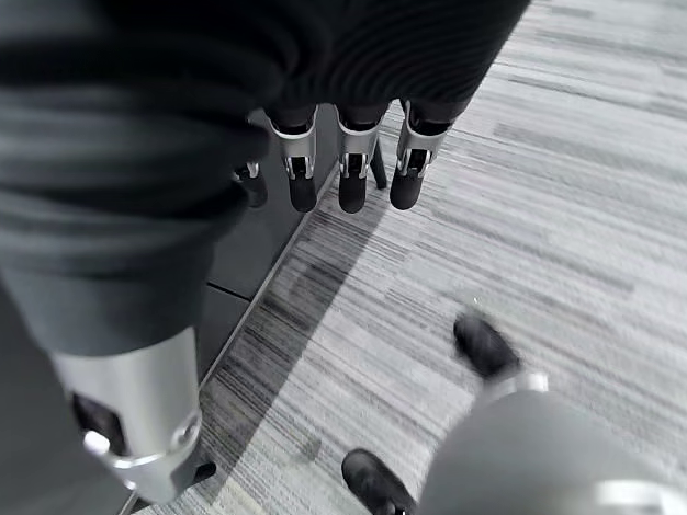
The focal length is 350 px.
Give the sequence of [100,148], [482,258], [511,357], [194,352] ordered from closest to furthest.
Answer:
[100,148]
[194,352]
[511,357]
[482,258]

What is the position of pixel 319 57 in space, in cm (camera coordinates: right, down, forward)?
(-0.5, -3.7, 6.6)

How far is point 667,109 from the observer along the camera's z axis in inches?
26.43

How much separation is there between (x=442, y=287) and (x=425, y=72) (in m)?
0.60

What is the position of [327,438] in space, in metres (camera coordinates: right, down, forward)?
(-0.029, 0.325, 0.602)

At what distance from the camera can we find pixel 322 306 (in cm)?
69.5

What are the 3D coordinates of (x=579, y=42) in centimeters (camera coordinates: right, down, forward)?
(49.0, -44.7, 76.8)

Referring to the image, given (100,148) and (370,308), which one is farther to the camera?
(370,308)

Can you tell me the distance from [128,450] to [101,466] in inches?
15.03

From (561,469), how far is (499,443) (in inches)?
1.08

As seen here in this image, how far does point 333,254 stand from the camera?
2.393 feet

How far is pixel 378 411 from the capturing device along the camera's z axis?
0.60 meters

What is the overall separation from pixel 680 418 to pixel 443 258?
40.3 centimetres

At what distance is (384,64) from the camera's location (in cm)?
7.4

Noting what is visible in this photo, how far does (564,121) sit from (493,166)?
157 millimetres

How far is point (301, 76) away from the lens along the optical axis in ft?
0.23

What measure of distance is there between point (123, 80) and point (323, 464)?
2.200ft

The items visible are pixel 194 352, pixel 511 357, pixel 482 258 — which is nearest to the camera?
pixel 194 352

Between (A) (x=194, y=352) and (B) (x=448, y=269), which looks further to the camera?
(B) (x=448, y=269)

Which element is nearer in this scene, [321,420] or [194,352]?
[194,352]

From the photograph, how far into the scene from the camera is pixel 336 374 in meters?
0.64

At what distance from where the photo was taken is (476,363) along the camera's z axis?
579mm

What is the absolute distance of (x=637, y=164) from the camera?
2.122 feet
